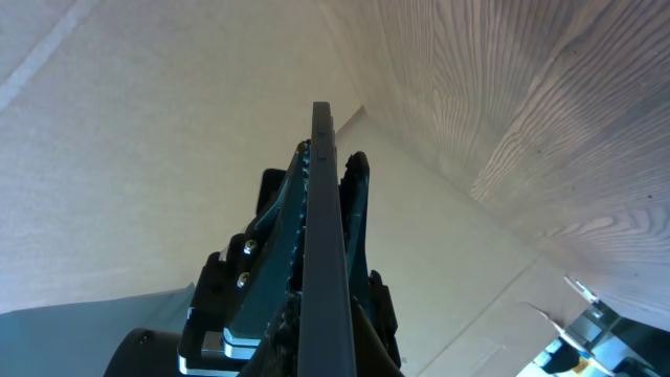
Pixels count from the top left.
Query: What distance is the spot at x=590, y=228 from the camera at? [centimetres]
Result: Roughly 49.6 cm.
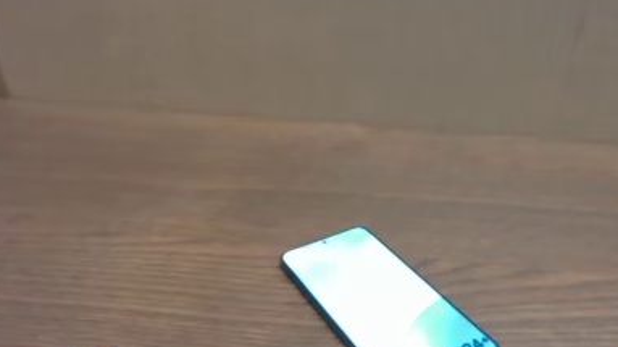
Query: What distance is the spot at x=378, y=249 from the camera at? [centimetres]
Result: Roughly 38.5 cm.
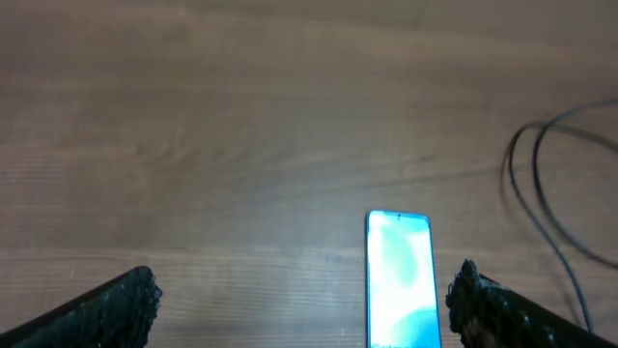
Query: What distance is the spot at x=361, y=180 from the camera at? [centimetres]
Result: Roughly 38.9 cm.
